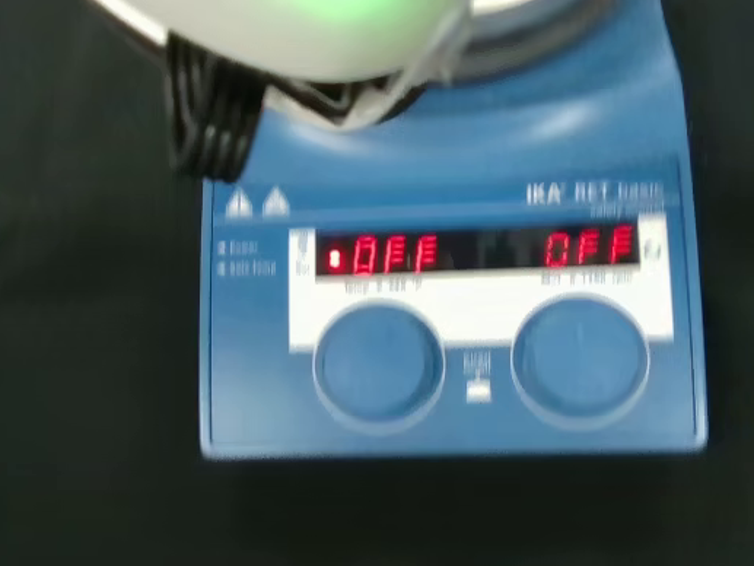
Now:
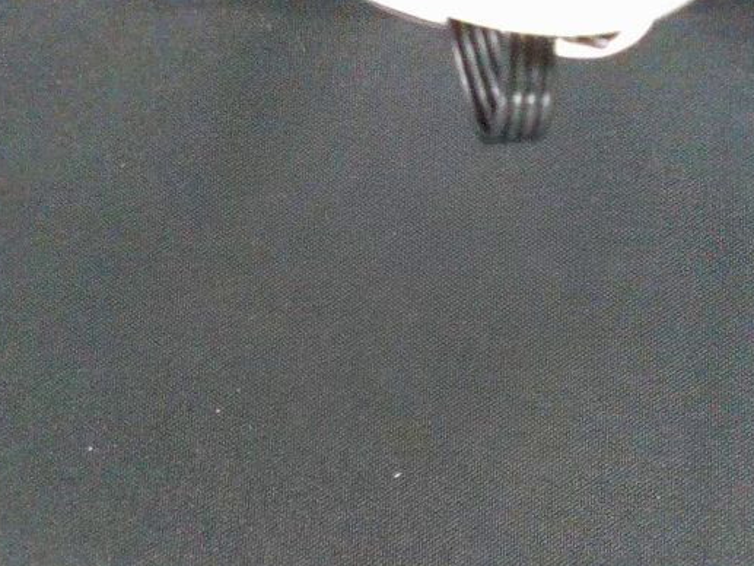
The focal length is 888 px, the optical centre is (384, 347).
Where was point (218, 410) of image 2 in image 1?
out of view
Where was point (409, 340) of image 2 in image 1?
out of view
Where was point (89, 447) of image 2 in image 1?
out of view
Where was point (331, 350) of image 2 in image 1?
out of view
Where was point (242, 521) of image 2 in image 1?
out of view
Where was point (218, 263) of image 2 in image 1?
out of view
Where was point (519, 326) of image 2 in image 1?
out of view
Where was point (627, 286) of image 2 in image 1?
out of view
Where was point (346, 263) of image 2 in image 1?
out of view
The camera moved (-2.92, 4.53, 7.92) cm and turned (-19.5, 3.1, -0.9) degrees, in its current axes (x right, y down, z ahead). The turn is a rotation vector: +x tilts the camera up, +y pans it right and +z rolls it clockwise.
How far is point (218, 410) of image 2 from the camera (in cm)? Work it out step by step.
In image 1: out of view, so can't triangulate
Estimated depth ≈ 20.6 cm
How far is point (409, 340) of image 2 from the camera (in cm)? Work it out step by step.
In image 1: out of view, so can't triangulate
Estimated depth ≈ 20.8 cm
